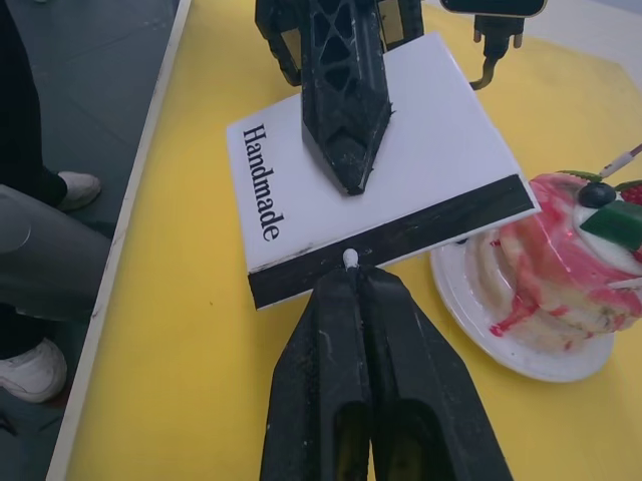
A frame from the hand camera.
Question: is the match at pixel [349, 258] further away than 0.2 m from cam
Answer: no

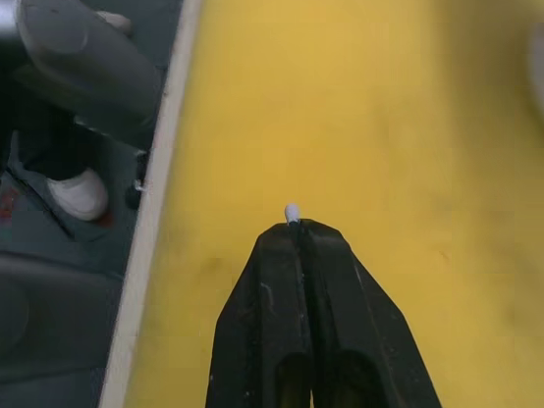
Question: is the spot at [128, 372] further away than 0.06 m from cam
Answer: yes

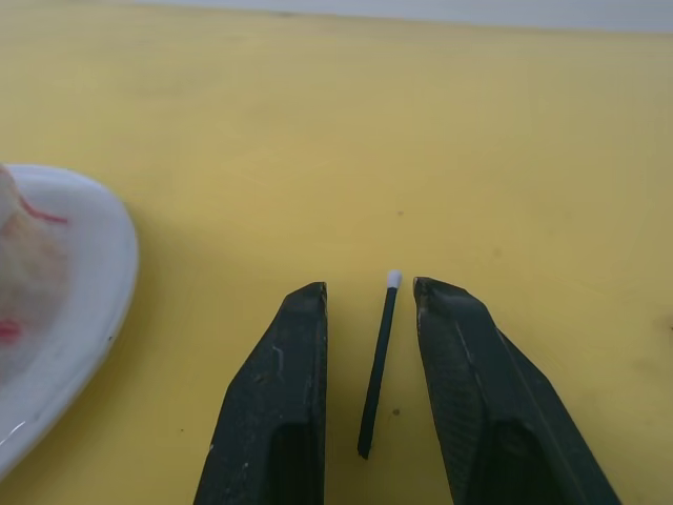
Question: is the spot at [456, 479] further away than 0.03 m from cam
Answer: yes

